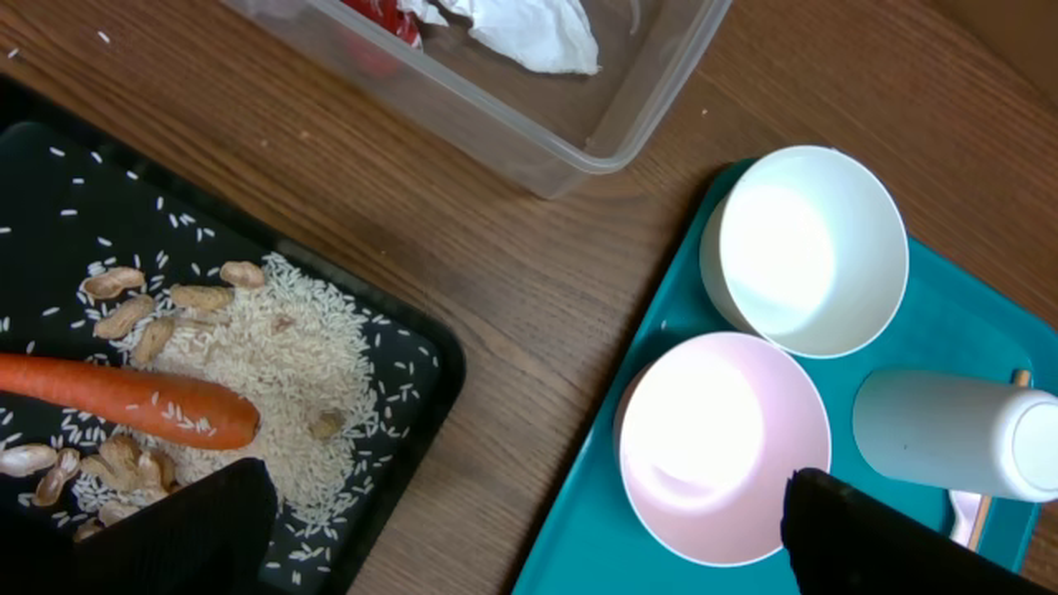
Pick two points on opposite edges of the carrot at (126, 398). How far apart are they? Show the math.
Real size ≈ 2.5 cm
Edge pixels: (121, 423), (134, 370)
Size in pixels = sqrt((134 - 121)^2 + (423 - 370)^2) = 55 px
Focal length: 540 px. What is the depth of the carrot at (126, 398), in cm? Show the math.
Depth = focal length * real size / size in pixels = 540 * 2.5 / 55 = 24.5 cm
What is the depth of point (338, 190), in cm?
29.9
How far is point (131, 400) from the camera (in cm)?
25.0
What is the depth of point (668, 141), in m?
0.342
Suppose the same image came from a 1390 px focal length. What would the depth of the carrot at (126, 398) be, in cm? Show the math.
Depth = focal length * real size / size in pixels = 1390 * 2.5 / 55 = 63.2 cm
